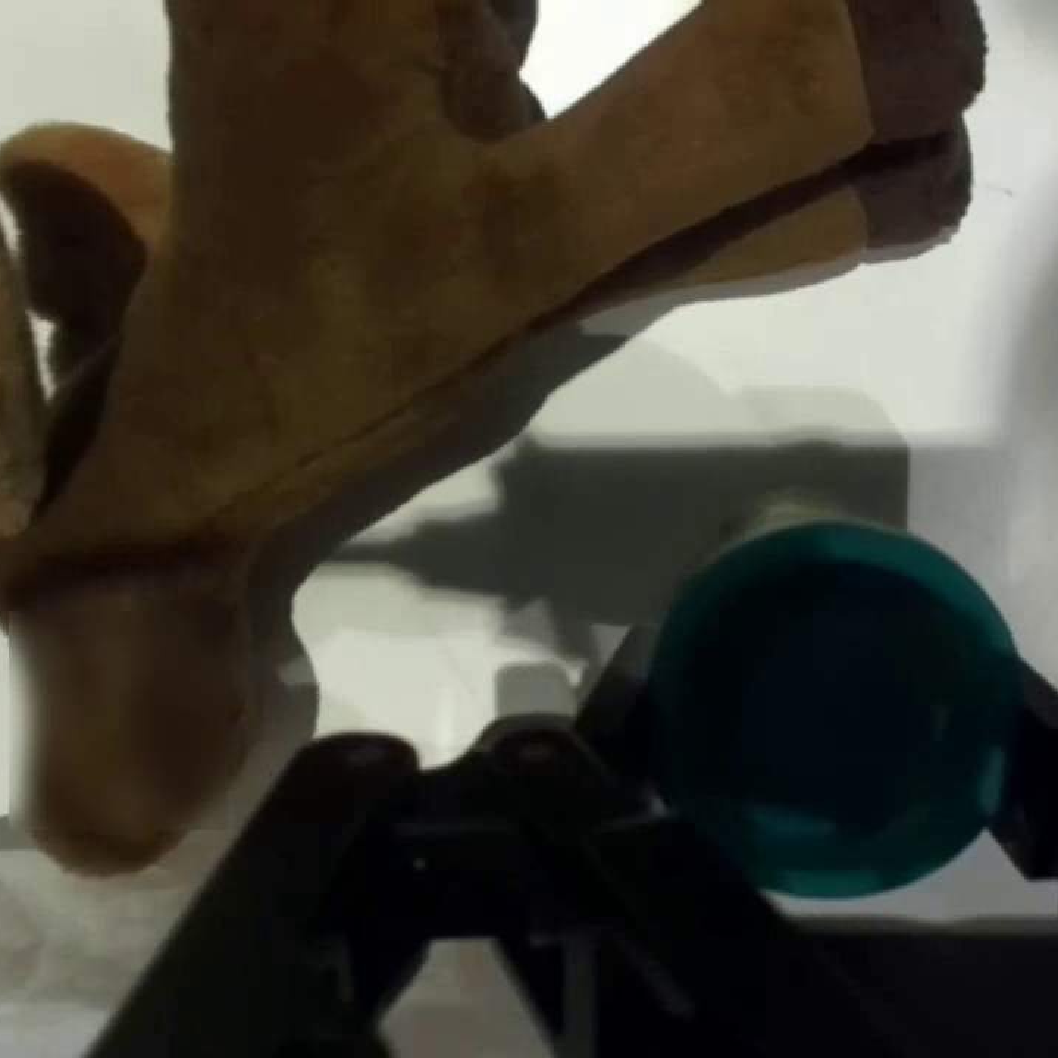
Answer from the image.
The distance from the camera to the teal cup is 14.9 centimeters.
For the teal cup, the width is 4.9 centimeters.
